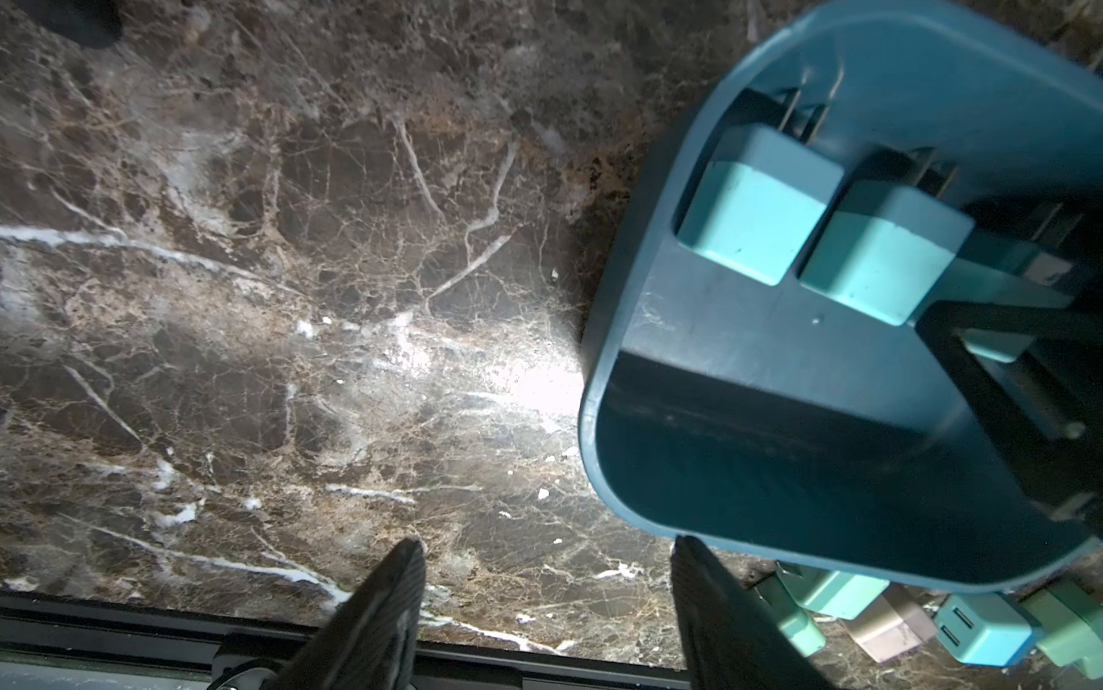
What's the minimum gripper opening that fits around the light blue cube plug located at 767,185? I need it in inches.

1.8in, roughly.

